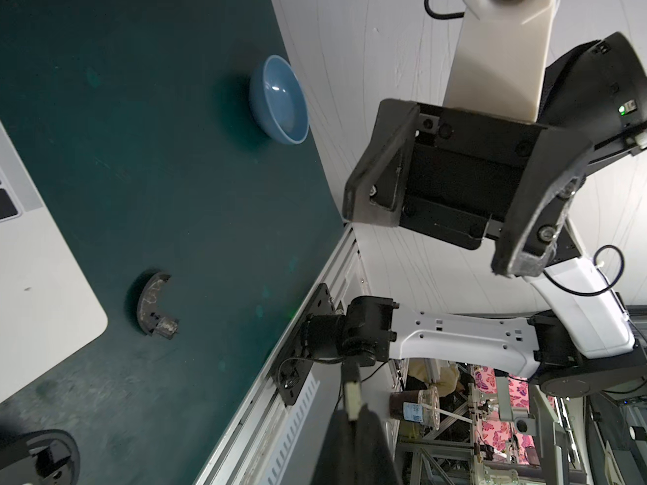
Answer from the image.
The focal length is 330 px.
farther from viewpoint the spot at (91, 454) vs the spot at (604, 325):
The spot at (604, 325)
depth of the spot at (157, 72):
35 cm
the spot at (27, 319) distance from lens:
23 cm
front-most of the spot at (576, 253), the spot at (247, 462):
The spot at (576, 253)
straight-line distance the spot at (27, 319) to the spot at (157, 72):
24 cm
